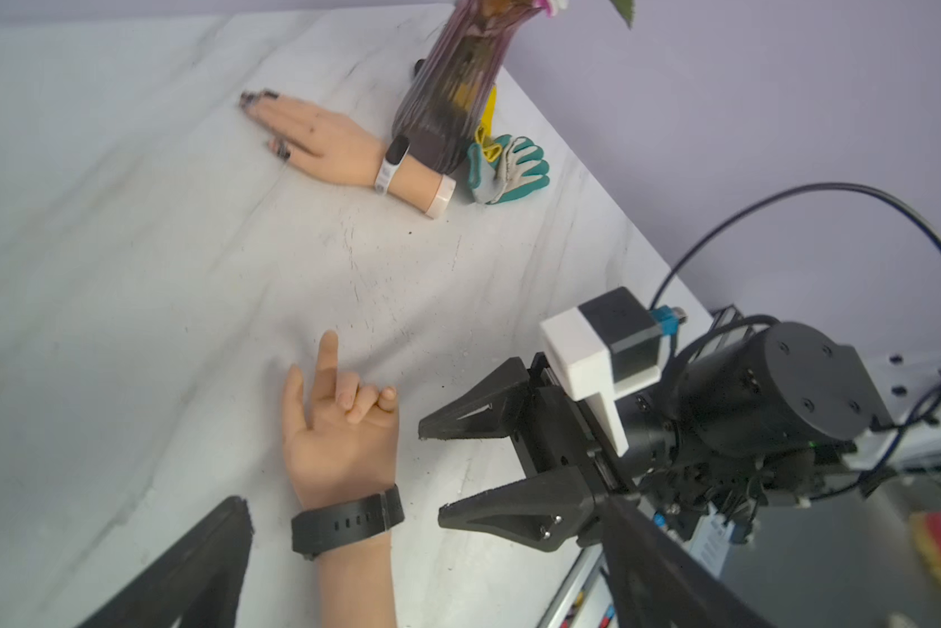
> Is the black-strapped watch at <328, 528> positioned less than 8 inches from the arm's fingertips?
Yes
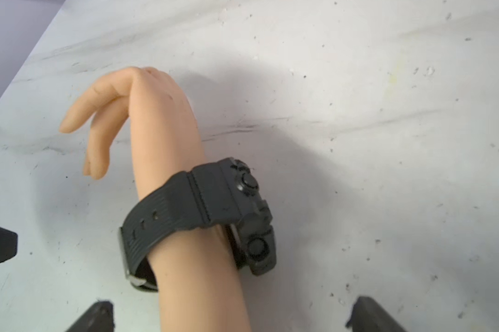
> Is the black-strapped watch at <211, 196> positioned less than 3 inches from the arm's fingertips?
Yes
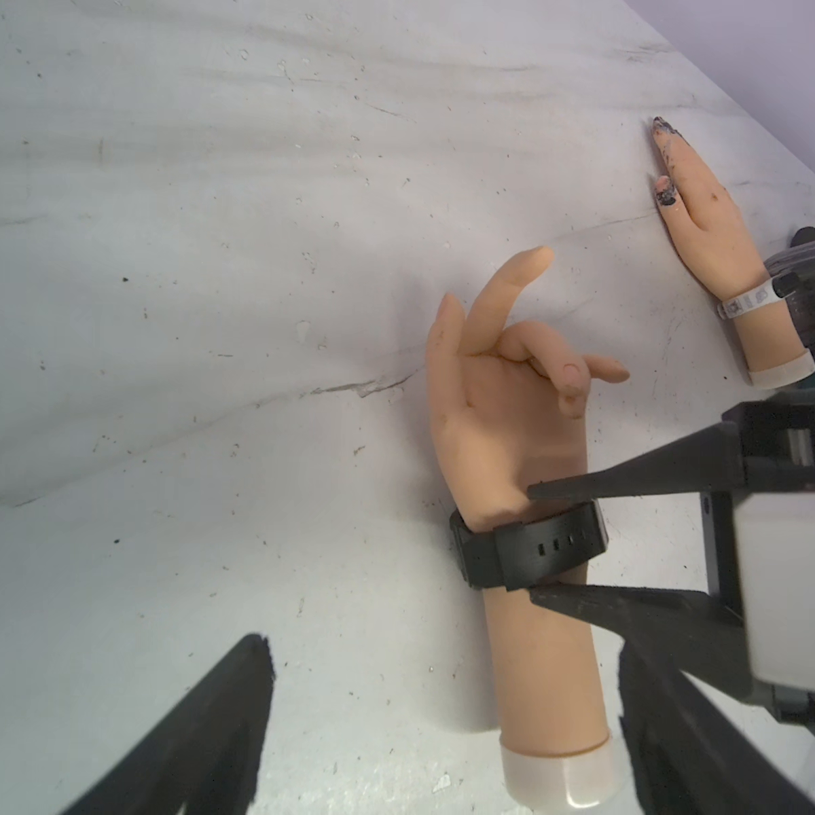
> Is the black-strapped watch positioned less than 3 inches from the arm's fingertips?
No
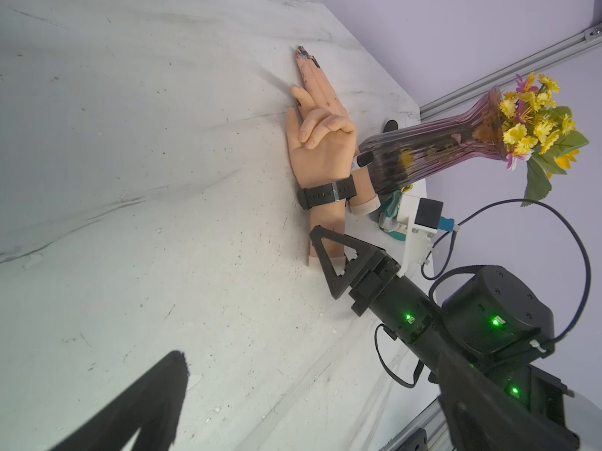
> Is the black-strapped watch positioned less than 13 inches from the arm's fingertips?
Yes
